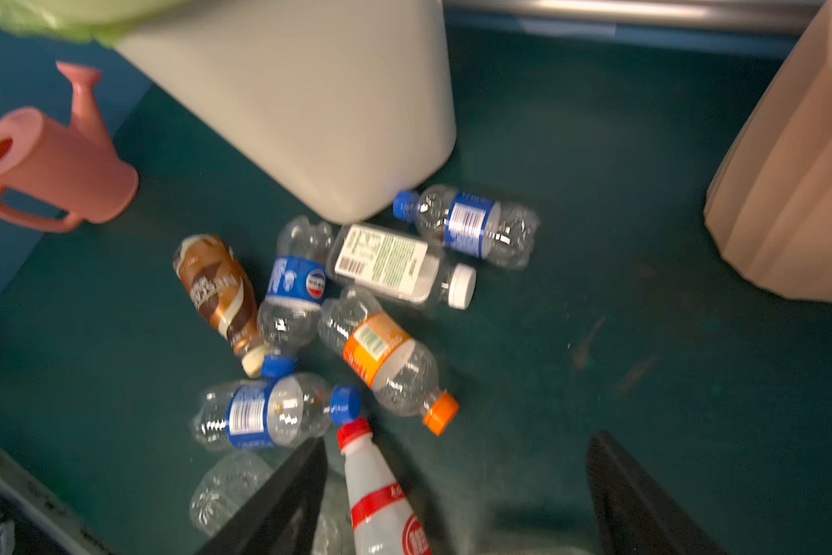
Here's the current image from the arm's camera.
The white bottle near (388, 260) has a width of 2.6 inches.
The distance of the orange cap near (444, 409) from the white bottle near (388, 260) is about 5.8 inches.
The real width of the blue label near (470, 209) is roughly 1.5 inches.
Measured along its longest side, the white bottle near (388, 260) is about 6.2 inches.
